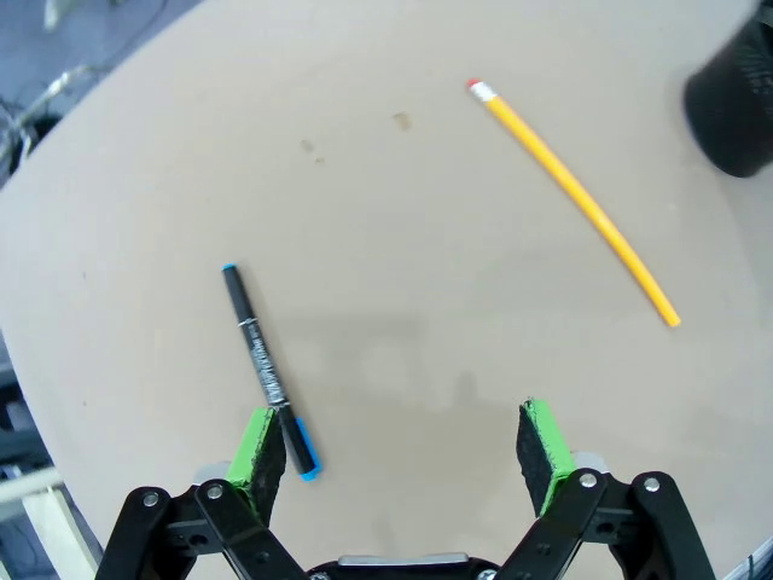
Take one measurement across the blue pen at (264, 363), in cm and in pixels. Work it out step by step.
Physical size ≈ 13.4 cm
Edge pixels: (223, 266), (314, 479)
Size in the image = √((314 - 223)² + (479 - 266)²) = 232 px
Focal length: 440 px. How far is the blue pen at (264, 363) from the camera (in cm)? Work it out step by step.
Depth = focal length × physical size / size in the image = 440 × 13.4 / 232 = 25.4 cm
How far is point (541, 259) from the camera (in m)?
0.23
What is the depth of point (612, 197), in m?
0.23
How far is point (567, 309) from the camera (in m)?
0.23
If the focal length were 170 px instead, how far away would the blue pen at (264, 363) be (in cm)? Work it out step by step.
Depth = focal length × physical size / size in the image = 170 × 13.4 / 232 = 9.8 cm
